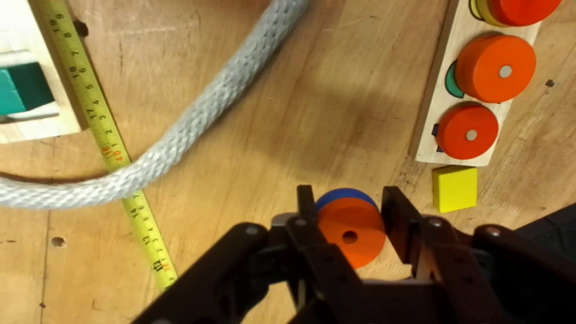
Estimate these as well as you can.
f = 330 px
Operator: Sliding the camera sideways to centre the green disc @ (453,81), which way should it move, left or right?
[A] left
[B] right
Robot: B
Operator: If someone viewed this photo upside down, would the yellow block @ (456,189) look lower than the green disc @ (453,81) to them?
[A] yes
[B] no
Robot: B
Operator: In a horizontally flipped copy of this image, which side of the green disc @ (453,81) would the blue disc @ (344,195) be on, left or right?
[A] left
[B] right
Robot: B
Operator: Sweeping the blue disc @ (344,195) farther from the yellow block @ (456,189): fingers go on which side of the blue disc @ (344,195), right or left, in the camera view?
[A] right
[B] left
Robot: A
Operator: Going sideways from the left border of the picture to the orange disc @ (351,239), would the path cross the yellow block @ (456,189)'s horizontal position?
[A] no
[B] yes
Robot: A
